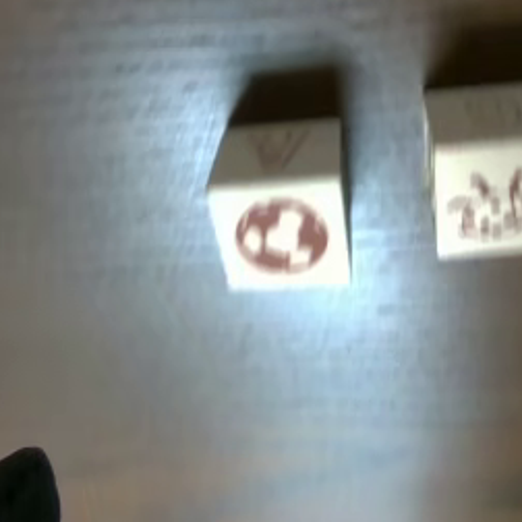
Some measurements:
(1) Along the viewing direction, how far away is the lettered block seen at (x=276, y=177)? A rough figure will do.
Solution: 15cm
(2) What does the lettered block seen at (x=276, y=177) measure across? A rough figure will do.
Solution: 3cm
